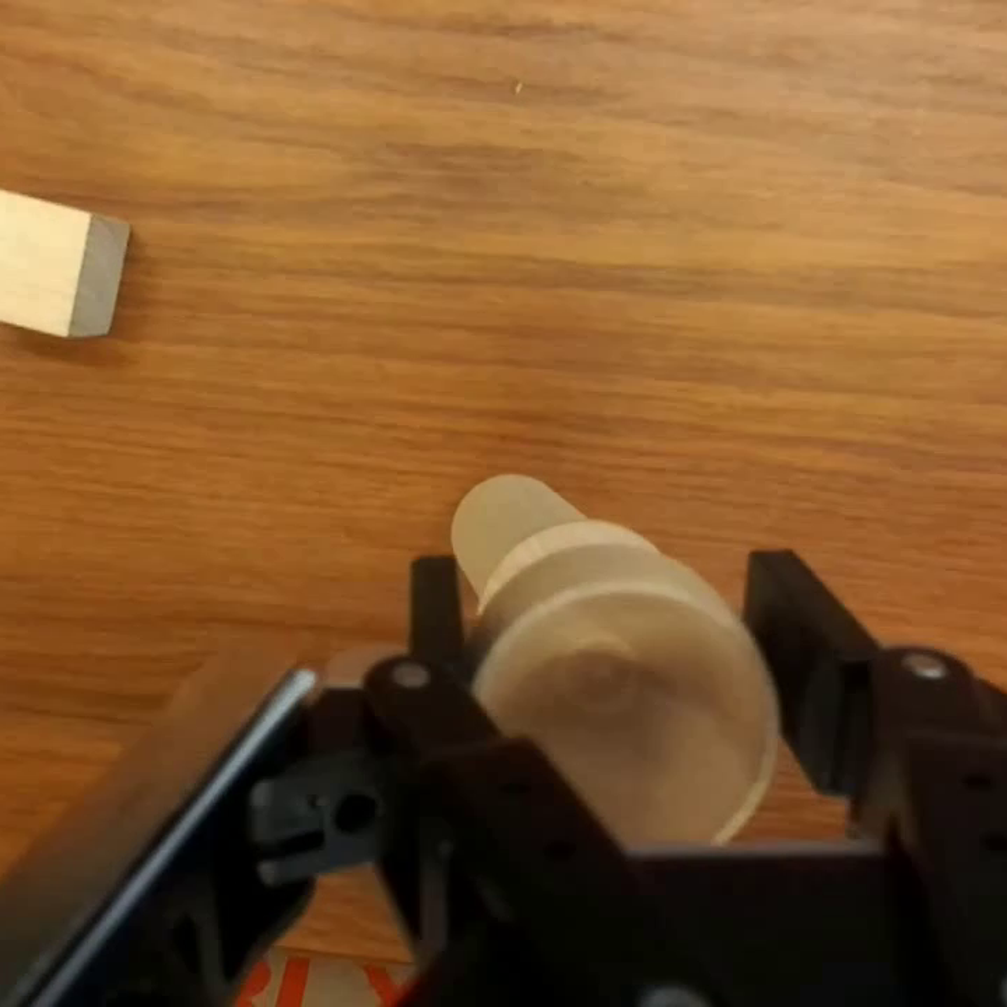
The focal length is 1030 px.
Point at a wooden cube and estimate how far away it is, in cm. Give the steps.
Position in the image: (34, 249)
Edges: (19, 325), (50, 203)
Span in the image = sqrt((50 - 19)**2 + (325 - 203)**2) = 126 px
Real span ~ 2.9 cm
Distance = focal length * real span / span in the image = 1030 * 2.9 / 126 = 23.7 cm
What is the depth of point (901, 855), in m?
0.096
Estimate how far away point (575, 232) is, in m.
0.259
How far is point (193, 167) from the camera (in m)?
0.261
